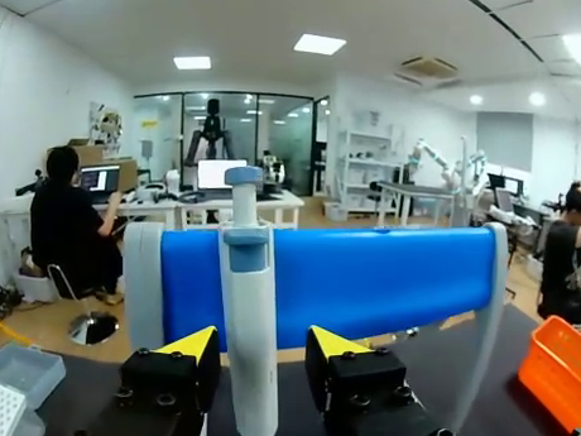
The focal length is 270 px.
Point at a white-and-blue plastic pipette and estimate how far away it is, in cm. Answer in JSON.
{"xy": [250, 279], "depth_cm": 10.9}
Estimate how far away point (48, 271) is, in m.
1.062
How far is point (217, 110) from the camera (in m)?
2.914
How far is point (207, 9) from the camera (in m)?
2.124
